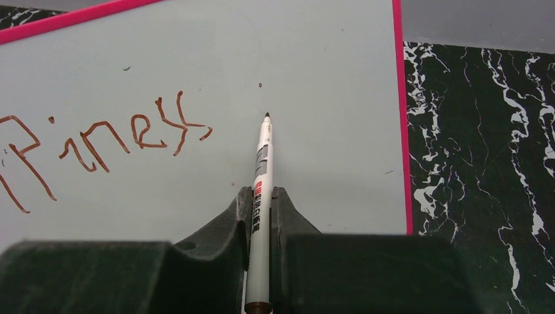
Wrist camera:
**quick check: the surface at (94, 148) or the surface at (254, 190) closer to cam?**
Between the surface at (254, 190) and the surface at (94, 148), the nearer to the camera turns out to be the surface at (254, 190).

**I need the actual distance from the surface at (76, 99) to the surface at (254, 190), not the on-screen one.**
The vector from the surface at (76, 99) to the surface at (254, 190) has a length of 12.2 centimeters.

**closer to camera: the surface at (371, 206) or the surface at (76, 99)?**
Of the surface at (371, 206) and the surface at (76, 99), the lower depth value goes to the surface at (76, 99).

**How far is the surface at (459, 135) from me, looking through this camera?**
Along the camera's viewing axis, the surface at (459, 135) is 38.8 centimeters out.

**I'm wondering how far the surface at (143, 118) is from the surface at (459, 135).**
Straight-line distance, the surface at (459, 135) to the surface at (143, 118): 39.5 centimeters.

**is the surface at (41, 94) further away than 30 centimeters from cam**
No.

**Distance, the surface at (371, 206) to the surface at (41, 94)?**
The segment joining the surface at (371, 206) and the surface at (41, 94) has a length of 24.8 centimeters.

